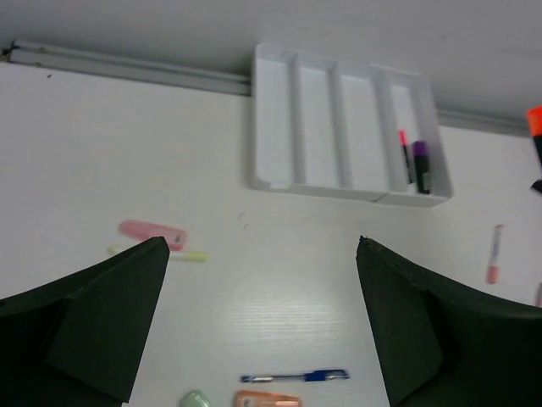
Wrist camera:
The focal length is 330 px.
<question>How big is the gap between the gripper tips and the pink highlighter at column 136, row 229? A rough figure will do.</question>
<answer>Approx. 34 cm.</answer>
